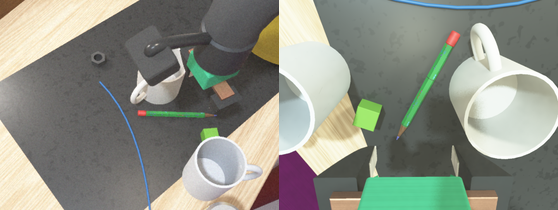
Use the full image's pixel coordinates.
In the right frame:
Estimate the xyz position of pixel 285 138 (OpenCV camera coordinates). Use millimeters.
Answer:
(-112, 28, 183)

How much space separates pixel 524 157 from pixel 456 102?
154 mm

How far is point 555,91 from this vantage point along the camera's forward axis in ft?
0.56

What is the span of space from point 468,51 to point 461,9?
1.69 inches

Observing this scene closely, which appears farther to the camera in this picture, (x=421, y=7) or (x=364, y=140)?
(x=364, y=140)

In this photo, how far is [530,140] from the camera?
20.0cm

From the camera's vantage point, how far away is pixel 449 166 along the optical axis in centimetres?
29.5

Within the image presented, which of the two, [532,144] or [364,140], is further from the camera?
[364,140]

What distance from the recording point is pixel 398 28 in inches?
8.87

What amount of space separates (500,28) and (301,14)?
0.20 metres

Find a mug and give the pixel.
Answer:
[504, 103]

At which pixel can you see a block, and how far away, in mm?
(367, 115), 236 mm

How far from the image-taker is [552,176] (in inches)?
12.09

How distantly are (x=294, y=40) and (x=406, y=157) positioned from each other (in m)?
0.19

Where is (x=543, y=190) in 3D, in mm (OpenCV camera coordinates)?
(183, 124, 316)

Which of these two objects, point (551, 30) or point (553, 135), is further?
point (553, 135)

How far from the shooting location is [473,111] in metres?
0.26

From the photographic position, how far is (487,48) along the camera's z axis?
169mm

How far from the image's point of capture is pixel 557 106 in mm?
179

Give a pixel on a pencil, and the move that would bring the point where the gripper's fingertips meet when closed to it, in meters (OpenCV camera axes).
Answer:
(429, 81), offset (0.015, -0.064, 0.068)
